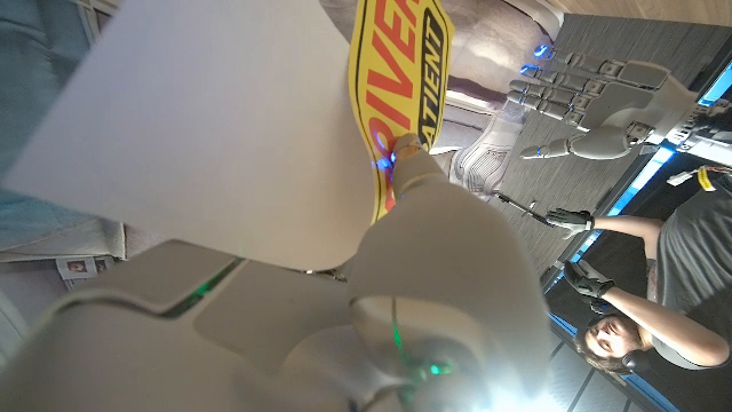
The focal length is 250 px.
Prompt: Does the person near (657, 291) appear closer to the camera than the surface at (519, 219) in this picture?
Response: Yes.

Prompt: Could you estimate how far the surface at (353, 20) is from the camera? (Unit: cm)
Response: 47.2 cm.

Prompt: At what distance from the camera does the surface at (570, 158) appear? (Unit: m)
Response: 1.714 m.

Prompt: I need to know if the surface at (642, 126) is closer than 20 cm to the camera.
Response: No.

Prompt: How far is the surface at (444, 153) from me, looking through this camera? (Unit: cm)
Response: 89.3 cm.

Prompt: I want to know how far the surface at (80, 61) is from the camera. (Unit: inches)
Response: 13.2 in.

